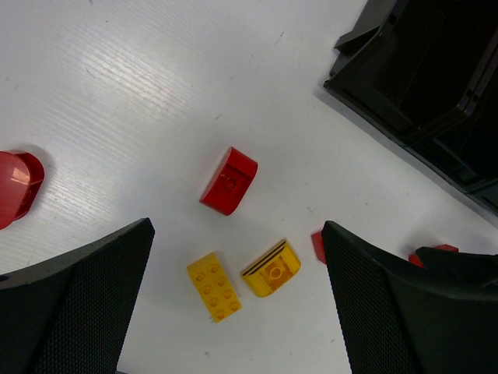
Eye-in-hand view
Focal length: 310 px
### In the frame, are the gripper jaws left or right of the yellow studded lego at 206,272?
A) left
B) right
B

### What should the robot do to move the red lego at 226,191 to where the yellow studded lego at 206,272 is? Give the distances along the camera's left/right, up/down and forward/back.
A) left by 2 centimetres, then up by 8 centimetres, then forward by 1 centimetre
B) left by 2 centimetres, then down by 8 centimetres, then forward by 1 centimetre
B

